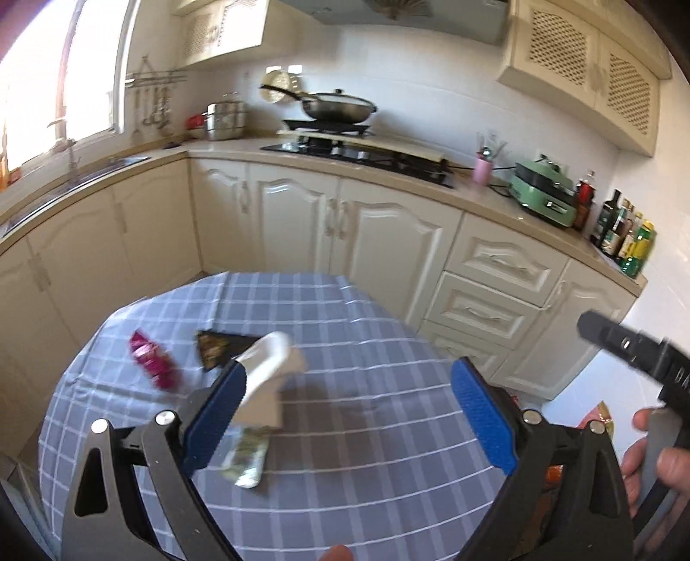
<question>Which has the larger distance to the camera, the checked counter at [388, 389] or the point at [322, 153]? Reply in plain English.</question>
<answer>The point at [322, 153] is farther.</answer>
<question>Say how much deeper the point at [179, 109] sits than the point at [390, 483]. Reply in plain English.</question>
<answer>1006 mm more distance.</answer>
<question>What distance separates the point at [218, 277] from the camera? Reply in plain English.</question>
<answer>Approximately 396 mm.</answer>
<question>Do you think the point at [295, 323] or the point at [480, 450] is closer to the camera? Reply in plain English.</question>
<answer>The point at [480, 450], it seems.</answer>
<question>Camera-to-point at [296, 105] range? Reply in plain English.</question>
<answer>Estimated at 1236 mm.</answer>
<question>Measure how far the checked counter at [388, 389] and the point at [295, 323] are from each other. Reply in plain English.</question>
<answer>It comes to 147 mm.</answer>
